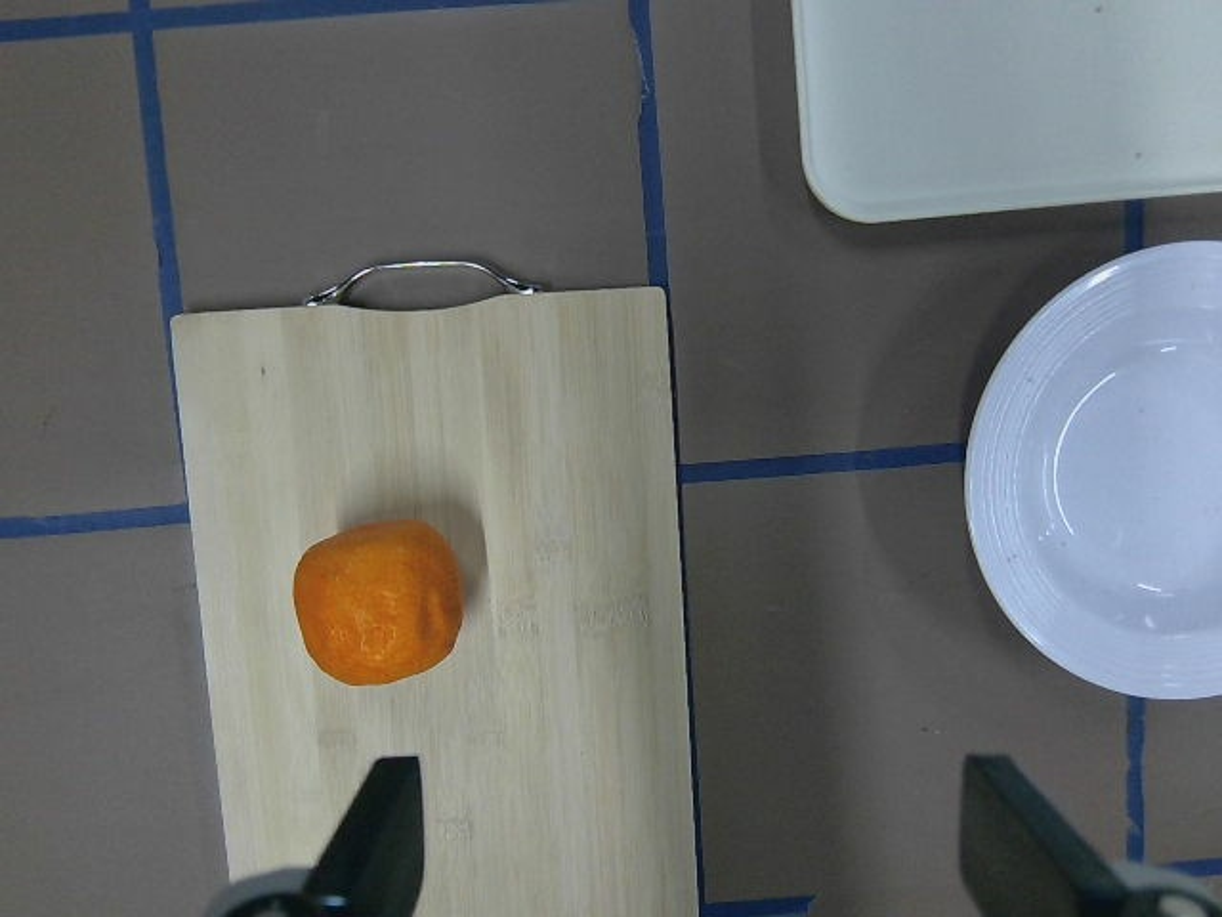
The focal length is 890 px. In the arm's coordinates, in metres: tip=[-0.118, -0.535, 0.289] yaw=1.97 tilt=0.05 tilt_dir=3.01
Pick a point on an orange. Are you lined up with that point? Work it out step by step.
Orange: pixel (380, 602)
Going straight down, the gripper lands at: (629, 537)
Gap right in the picture ≈ -0.111 m
Gap up in the picture ≈ -0.015 m
Picture right, in the arm's axes = (cos(yaw), sin(yaw)) = (cos(1.97), sin(1.97)) = (-0.389, 0.921)
Picture up, in the arm's axes = (-sin(yaw), cos(yaw)) = (-0.921, -0.389)
Move = gap right × picture right + gap up × picture up = -0.111 × (-0.389, 0.921) + (-0.015) × (-0.921, -0.389) = (0.057, -0.096) m
New position = tip + move = (-0.118, -0.535) + (0.057, -0.096) = (-0.061, -0.631) m
Length of the move = √(0.057² + (-0.096)²) = 0.112 m
Lined up (within 0.02 m)? 0.112 ≥ 0.02, so no
